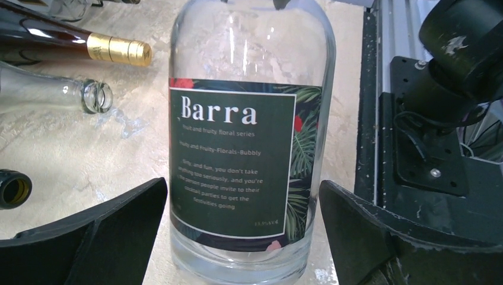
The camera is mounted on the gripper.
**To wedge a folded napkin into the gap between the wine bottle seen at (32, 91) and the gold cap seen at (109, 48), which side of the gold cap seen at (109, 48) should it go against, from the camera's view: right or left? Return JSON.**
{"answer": "left"}

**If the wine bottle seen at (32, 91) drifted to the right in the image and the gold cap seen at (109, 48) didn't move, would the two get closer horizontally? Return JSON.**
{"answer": "yes"}

